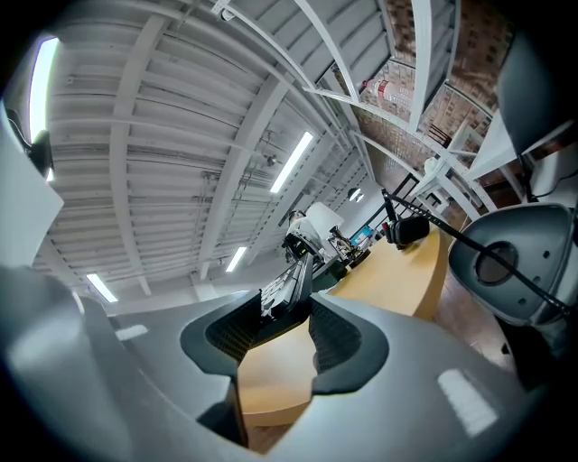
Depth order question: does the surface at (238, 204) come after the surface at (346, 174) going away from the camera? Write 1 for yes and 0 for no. 0
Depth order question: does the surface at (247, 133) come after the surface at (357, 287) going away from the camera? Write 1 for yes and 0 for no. 1
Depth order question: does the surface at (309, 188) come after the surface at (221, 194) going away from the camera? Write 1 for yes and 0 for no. 1
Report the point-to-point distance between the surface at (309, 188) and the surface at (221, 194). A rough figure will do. About 2.7 m.
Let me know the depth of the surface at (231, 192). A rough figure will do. About 2.3 m.
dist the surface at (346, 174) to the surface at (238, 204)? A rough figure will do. About 3.8 m.
